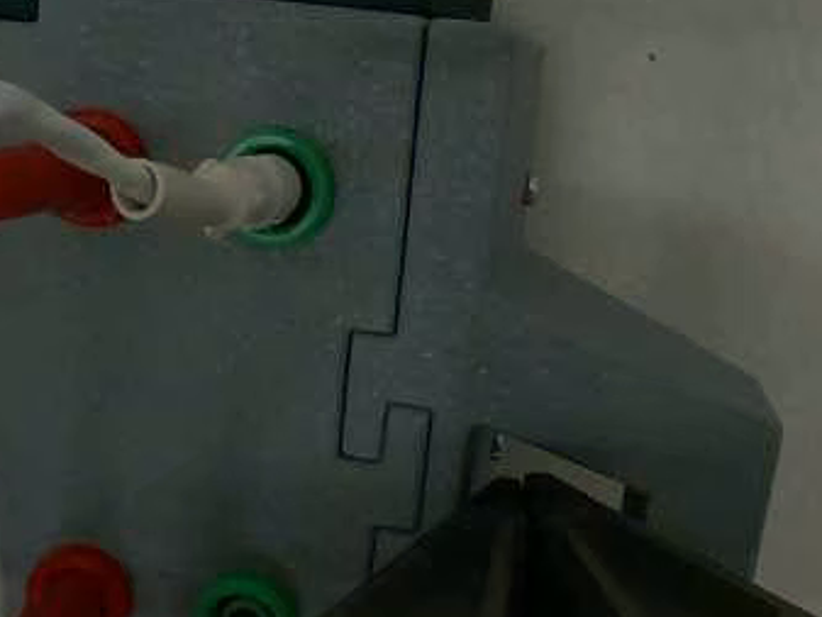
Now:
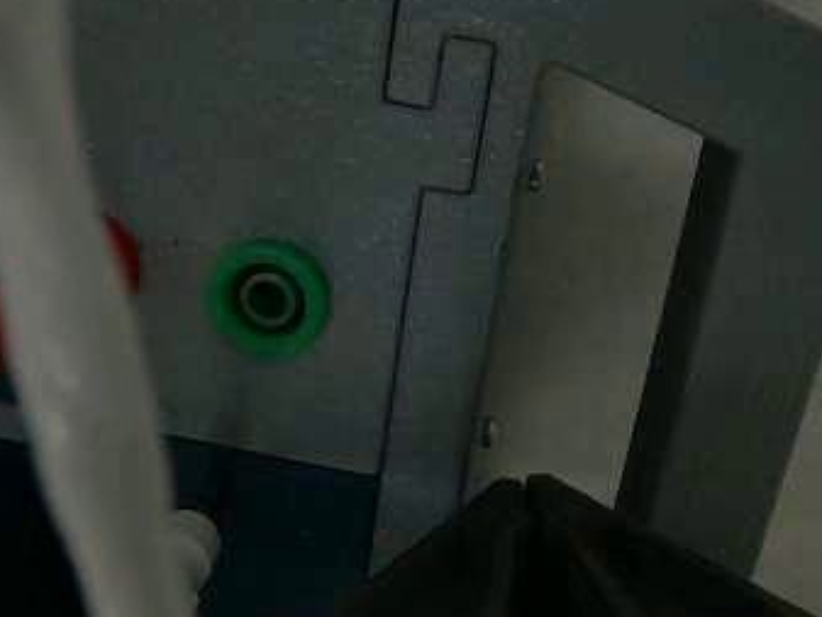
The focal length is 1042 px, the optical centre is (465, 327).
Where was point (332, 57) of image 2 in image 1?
[287, 423]
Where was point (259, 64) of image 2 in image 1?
[226, 429]
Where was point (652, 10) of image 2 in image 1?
[554, 383]
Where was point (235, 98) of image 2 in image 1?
[206, 456]
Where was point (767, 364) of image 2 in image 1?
out of view
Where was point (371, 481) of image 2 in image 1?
out of view
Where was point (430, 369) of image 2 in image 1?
out of view
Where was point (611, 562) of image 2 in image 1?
on the gripper
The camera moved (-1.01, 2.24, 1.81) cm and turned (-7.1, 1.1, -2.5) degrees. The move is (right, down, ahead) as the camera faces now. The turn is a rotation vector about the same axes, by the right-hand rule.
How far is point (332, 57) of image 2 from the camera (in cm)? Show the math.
Match in image 1: (287, 423)
Lens distortion: small
With the camera's turn undone = (287, 423) rotated by (7.1, -1.1, 2.5) degrees = (266, 285)
Shift in y = 285 − 57 = 228 px
Pixels from centre = 285 − 327 = -42 px
Depth = (focal length × move down − pixels from centre × move ahead) / shift = (1042 × 2.24 − (-42) × 1.81) / 228 = (2334.08 − (-76.02)) / 228 = 2410.1 / 228 = 10.6 cm
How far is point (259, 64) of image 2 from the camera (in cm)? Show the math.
Match in image 1: (226, 429)
Lens distortion: small
With the camera's turn undone = (226, 429) rotated by (7.1, -1.1, 2.5) degrees = (204, 289)
Shift in y = 289 − 64 = 225 px
Pixels from centre = 289 − 327 = -38 px
Depth = (focal length × move down − pixels from centre × move ahead) / shift = (1042 × 2.24 − (-38) × 1.81) / 225 = (2334.08 − (-68.78)) / 225 = 2402.86 / 225 = 10.7 cm
